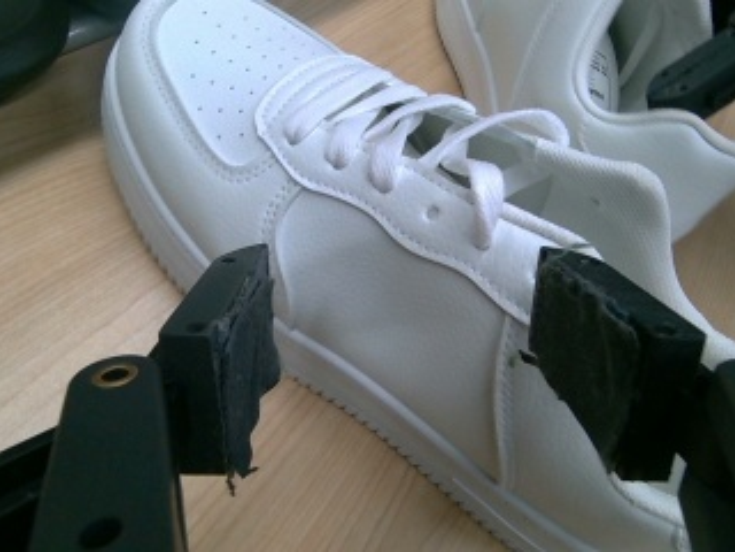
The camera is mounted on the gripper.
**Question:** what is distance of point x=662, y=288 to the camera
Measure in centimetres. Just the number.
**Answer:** 15.1

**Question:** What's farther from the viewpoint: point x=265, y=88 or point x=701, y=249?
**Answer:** point x=701, y=249

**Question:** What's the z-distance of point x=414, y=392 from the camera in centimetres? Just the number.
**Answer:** 15.2

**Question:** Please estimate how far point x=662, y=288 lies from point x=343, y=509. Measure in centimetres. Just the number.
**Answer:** 12.6

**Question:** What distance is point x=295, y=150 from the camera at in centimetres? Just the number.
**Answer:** 14.9

